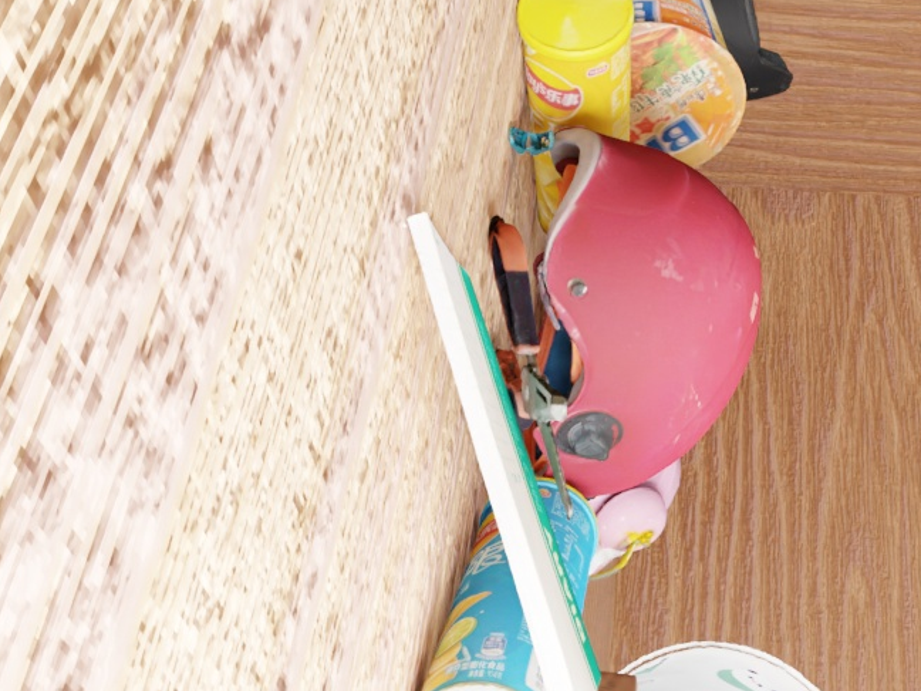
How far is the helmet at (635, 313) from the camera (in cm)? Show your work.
Endpoints: (593, 131), (593, 497)
True span ~ 22.9 cm
Span in pixels = 497 - 131 = 366 px
Focal length ~ 1300 px
Depth = focal length * true span / span in pixels = 1300 * 22.9 / 366 = 81.3 cm
